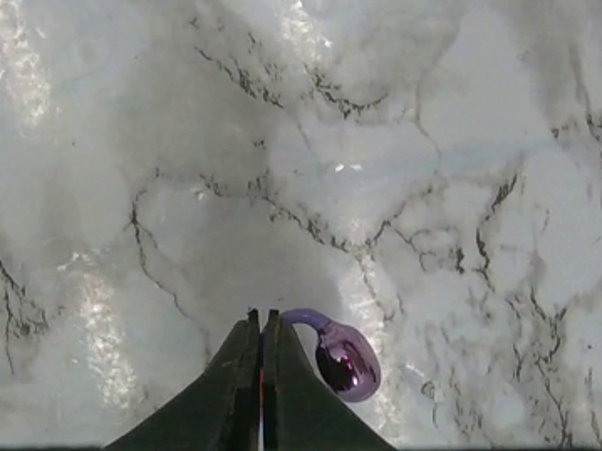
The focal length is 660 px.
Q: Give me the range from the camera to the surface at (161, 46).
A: 16 centimetres.
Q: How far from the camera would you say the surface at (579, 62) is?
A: 17 centimetres.
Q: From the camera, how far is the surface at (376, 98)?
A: 17 centimetres.
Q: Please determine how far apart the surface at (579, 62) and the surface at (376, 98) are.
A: 5 centimetres.
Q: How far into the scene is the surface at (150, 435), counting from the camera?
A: 9 centimetres.
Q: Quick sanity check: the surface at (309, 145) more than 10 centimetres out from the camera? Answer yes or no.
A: Yes.
